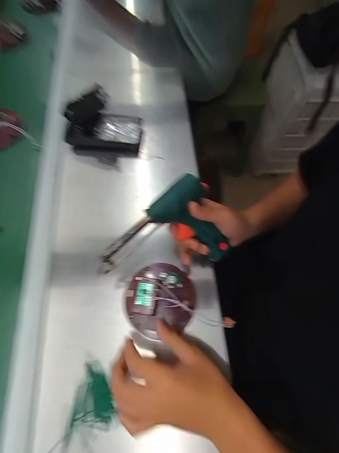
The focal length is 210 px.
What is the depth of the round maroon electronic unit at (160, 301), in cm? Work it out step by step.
Edge pixels: (157, 263), (157, 341)
True size ≈ 13.3 cm
Size in pixels = 341 - 263 = 78 px
Depth = focal length · true size / size in pixels = 210 · 13.3 / 78 = 35.8 cm
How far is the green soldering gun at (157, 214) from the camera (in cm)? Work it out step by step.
Edge pixels: (104, 250), (227, 250)
True size ≈ 18.8 cm
Size in pixels = 227 - 104 = 123 px
Depth = focal length · true size / size in pixels = 210 · 18.8 / 123 = 32.1 cm
